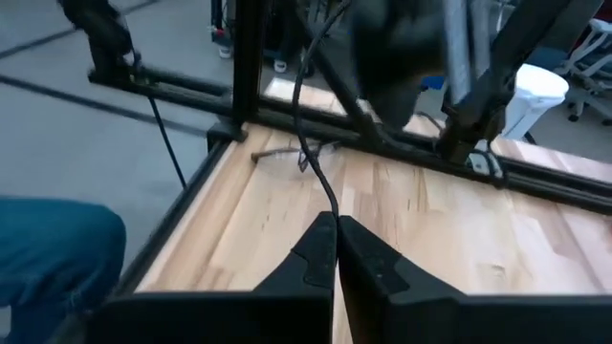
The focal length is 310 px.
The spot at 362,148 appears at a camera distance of fifty-two centimetres.
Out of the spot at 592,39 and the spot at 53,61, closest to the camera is the spot at 53,61.
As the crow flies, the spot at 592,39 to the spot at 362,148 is two hundred eighty-one centimetres.
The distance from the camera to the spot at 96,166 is one hundred thirty-seven centimetres.
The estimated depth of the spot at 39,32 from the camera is two hundred thirteen centimetres.
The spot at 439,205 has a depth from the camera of forty-six centimetres.
